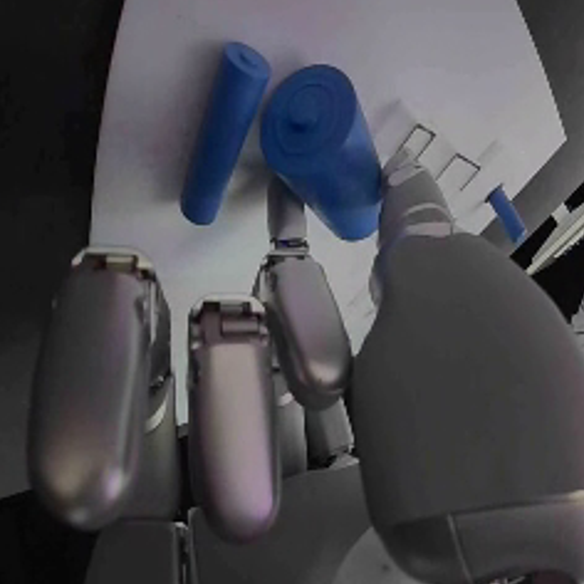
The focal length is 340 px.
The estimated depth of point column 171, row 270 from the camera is 15.2cm.
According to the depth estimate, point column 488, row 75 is 13.8cm from the camera.
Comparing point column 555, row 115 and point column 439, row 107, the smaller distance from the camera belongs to point column 439, row 107.
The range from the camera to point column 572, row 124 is 24.7cm.
